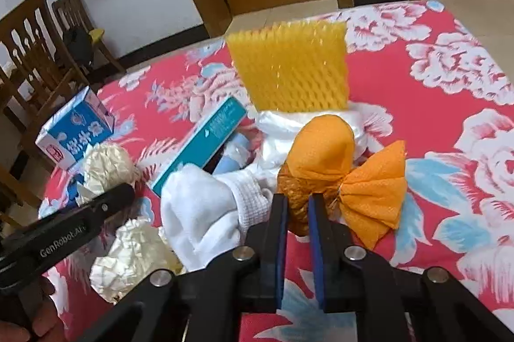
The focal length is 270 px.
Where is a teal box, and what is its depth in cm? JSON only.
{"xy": [210, 134], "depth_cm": 17.9}
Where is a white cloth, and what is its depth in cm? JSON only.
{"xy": [207, 213], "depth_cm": 12.4}
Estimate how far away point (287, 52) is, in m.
0.165
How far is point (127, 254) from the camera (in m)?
0.104
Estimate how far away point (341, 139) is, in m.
0.121
